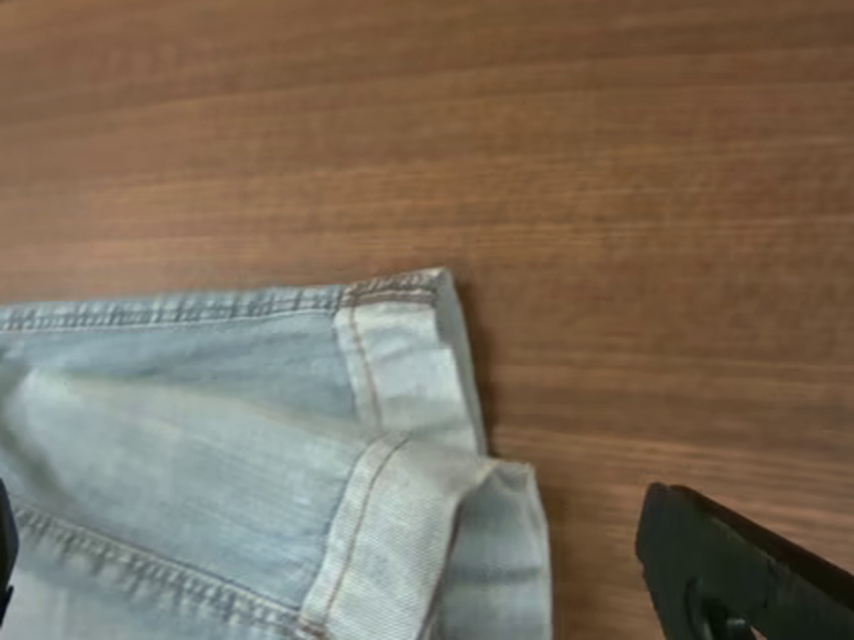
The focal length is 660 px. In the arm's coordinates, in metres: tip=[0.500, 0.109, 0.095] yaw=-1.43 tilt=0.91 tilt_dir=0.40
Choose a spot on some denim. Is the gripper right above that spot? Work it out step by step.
Denim: pixel (229, 437)
Spot straight below the gripper: (449, 545)
Offset right in the picture ≈ -0.076 m
Offset up in the picture ≈ 0.036 m
Picture right, in the arm's axes = (cos(yaw), sin(yaw)) = (cos(-1.43), sin(-1.43)) = (0.140, -0.990)
Picture up, in the arm's axes = (-sin(yaw), cos(yaw)) = (0.990, 0.140)
Move = offset right × picture right + offset up × picture up = -0.076 × (0.140, -0.990) + 0.036 × (0.990, 0.140) = (0.025, 0.080) m
Target = tip + move = (0.500, 0.109) + (0.025, 0.080) = (0.525, 0.189) m
Length of the move = √(0.025² + 0.080²) = 0.084 m
Lined up (within 0.02 m)? 0.084 ≥ 0.02, so no
